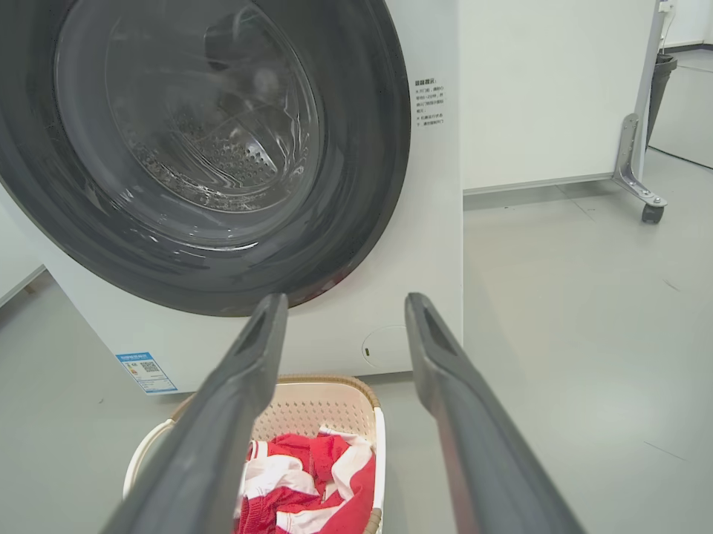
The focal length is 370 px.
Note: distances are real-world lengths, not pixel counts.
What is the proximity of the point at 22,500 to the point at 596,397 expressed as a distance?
954mm

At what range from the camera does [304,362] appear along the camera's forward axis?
1.960 feet

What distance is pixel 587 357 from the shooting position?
1.927ft

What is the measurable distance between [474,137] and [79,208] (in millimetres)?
897

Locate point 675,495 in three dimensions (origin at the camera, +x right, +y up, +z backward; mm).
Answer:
(376, -269, -389)

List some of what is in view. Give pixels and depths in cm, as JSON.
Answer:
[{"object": "basket", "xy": [318, 407], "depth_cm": 50.4}]

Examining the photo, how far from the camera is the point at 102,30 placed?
0.388 meters

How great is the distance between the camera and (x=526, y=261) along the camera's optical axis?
0.863 m

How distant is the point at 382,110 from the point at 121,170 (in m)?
0.348

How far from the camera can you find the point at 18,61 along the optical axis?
1.230ft

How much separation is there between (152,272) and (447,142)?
1.353ft

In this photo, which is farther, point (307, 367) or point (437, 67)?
point (307, 367)

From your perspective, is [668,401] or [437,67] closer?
[437,67]

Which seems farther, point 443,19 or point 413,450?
point 413,450

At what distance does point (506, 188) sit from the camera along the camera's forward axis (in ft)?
3.520

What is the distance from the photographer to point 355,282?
0.515m

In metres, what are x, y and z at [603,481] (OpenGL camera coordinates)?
(0.307, -0.266, -0.420)

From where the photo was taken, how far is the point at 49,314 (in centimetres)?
112.5
